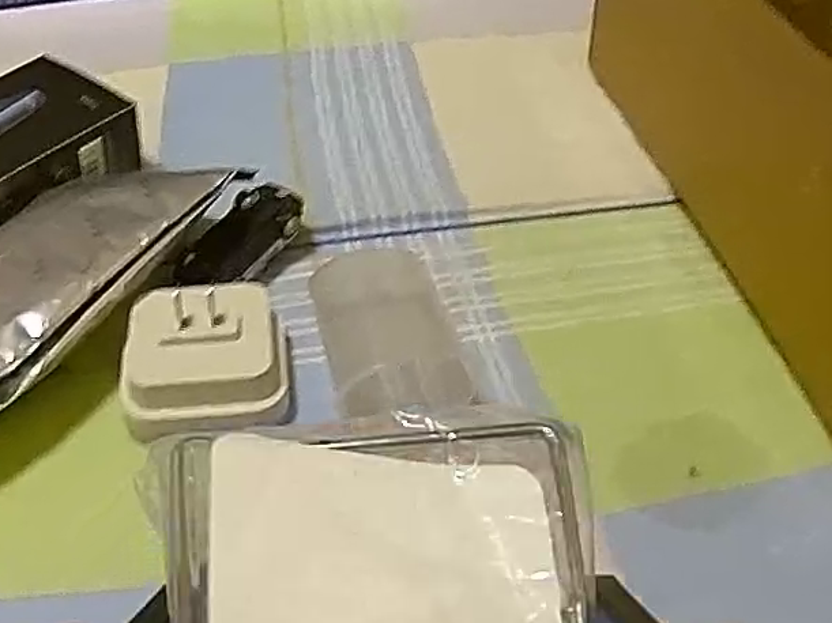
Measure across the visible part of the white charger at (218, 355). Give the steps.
True size ≈ 6.3 cm
Opposite edges: (121, 371), (287, 345)
Size in pixels = sqrt((287 - 121)^2 + (371 - 345)^2) = 168 px
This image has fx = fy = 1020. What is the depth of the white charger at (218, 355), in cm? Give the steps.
Depth = focal length * true size / size in pixels = 1020 * 6.3 / 168 = 38.2 cm
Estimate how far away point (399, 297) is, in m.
0.442
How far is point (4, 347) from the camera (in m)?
0.357
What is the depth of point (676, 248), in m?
0.472
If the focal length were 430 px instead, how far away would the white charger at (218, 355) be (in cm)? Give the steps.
Depth = focal length * true size / size in pixels = 430 * 6.3 / 168 = 16.1 cm
